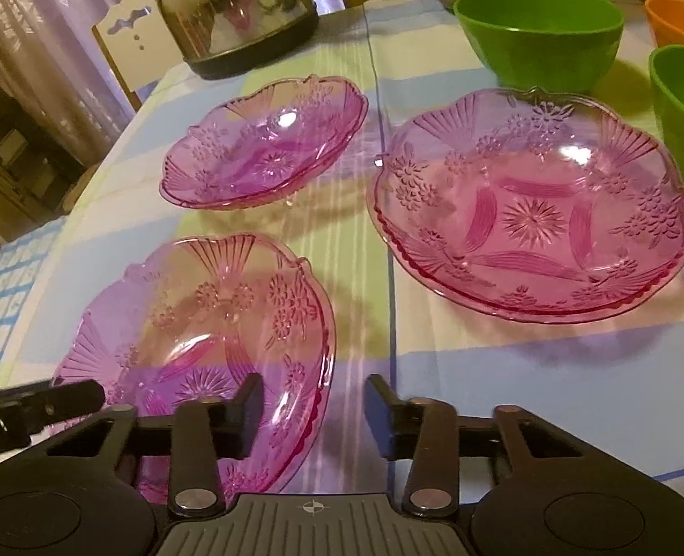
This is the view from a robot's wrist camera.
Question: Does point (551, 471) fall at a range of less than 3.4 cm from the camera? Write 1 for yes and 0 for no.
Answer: 0

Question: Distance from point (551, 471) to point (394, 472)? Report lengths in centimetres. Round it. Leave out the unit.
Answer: 12

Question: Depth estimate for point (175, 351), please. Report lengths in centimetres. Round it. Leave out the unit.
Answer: 24

